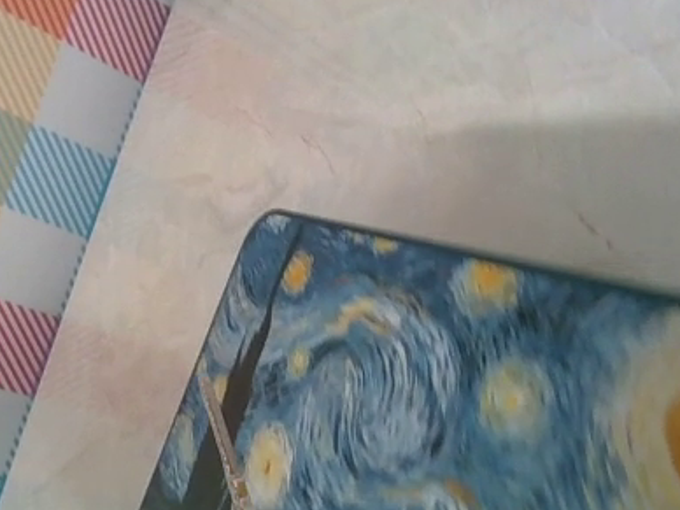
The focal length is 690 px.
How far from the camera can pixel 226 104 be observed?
0.483m

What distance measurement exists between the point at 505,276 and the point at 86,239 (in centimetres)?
63.3

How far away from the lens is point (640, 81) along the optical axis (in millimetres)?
230

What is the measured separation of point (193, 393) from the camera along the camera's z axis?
0.721 ft

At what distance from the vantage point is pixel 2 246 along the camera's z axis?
0.648m

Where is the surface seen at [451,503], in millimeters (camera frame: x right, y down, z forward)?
(21, 47, 129)

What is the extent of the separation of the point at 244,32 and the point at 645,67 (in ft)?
1.088

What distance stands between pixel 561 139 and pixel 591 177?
22 millimetres

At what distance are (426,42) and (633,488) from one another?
0.836 ft

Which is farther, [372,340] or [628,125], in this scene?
[628,125]

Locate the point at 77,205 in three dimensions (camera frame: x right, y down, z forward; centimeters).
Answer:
(-27.0, -5.1, 69.2)

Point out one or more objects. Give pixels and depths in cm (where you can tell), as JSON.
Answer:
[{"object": "key", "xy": [232, 461]}, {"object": "Starry Night box", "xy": [491, 407], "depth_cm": 13.1}]

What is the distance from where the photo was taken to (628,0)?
246mm

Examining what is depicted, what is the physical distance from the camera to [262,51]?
1.532 ft

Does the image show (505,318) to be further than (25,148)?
No

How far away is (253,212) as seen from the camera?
39.7cm

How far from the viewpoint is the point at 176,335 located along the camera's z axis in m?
0.420

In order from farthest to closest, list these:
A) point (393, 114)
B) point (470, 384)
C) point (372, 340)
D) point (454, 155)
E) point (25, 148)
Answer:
point (25, 148) → point (393, 114) → point (454, 155) → point (372, 340) → point (470, 384)
